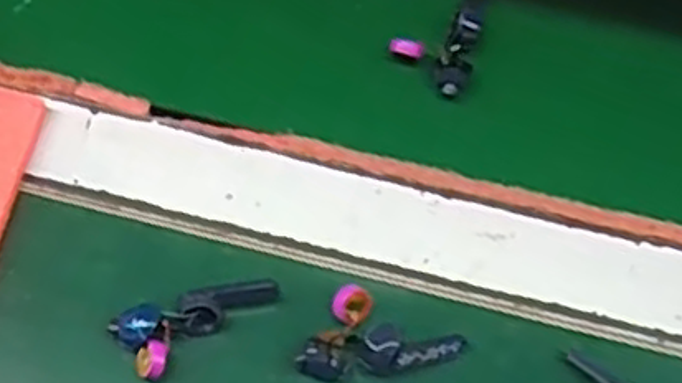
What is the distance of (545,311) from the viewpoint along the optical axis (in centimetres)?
34.1

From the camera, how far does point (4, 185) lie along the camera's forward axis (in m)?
0.336

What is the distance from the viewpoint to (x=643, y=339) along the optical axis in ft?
1.116

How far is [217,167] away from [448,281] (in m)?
0.090

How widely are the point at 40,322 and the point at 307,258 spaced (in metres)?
0.092

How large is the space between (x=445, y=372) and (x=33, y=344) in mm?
133

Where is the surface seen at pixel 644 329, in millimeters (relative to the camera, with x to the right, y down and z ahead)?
(100, 46, 341)

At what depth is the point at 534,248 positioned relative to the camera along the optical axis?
352mm

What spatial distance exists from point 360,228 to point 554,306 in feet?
0.228

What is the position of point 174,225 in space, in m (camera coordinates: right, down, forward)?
(-0.058, 0.012, 0.344)

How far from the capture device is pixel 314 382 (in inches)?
12.64

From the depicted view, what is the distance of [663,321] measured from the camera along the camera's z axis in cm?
34.3

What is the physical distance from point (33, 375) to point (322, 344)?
0.092 m

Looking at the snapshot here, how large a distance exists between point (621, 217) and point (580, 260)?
0.022 metres

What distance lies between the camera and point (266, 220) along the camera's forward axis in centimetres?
34.7

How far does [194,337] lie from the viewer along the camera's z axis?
1.057 feet

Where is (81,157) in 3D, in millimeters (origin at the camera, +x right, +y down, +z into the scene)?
(-92, -12, 352)

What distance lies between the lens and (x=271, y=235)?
1.132 ft
